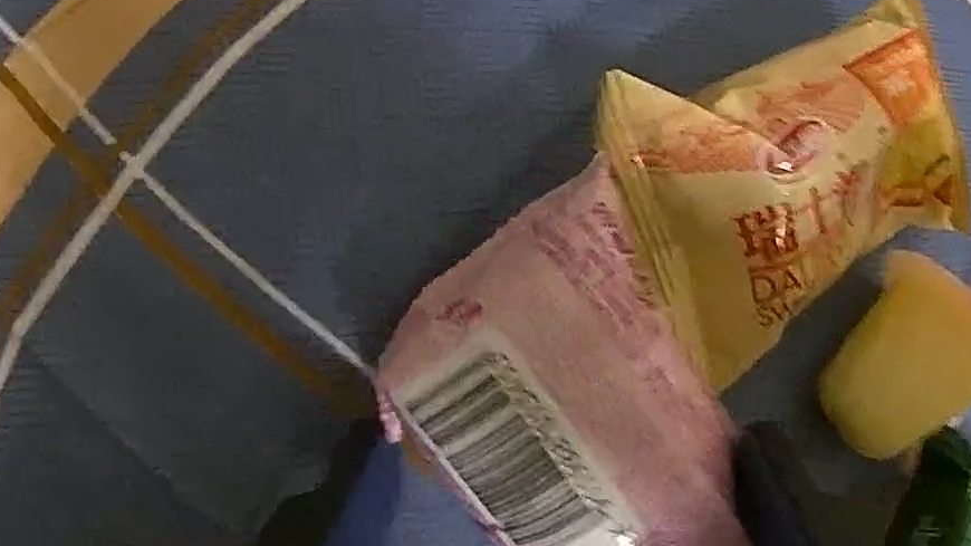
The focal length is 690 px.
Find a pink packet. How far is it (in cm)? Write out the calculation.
Location: (536, 371)
Endpoints: (481, 522), (707, 386)
Span in the image = √((707 - 481)² + (522 - 386)²) = 264 px
Real span ≈ 4.4 cm
Depth = focal length · real span / span in the image = 690 · 4.4 / 264 = 11.5 cm
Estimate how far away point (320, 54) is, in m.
0.135
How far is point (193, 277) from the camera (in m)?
0.118
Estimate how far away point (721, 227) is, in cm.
12.3
